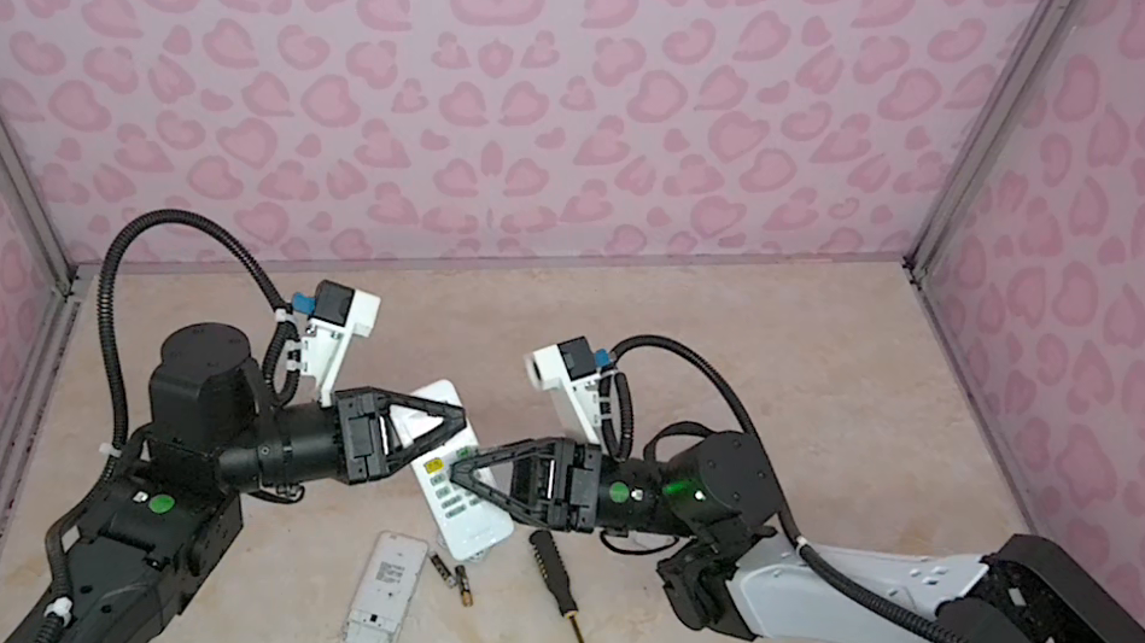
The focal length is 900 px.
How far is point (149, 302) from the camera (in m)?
1.20
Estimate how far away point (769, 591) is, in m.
0.63
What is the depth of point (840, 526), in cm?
98.5
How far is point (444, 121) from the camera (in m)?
1.10
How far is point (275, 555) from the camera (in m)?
0.96
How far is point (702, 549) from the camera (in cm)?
66.2
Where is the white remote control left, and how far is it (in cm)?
(391, 576), 92.3 cm
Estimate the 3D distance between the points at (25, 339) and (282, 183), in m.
0.40
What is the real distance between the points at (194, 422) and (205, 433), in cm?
1.4
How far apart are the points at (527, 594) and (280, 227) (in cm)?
58.7
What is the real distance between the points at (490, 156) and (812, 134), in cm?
39.9
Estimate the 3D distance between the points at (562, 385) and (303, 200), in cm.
60.3
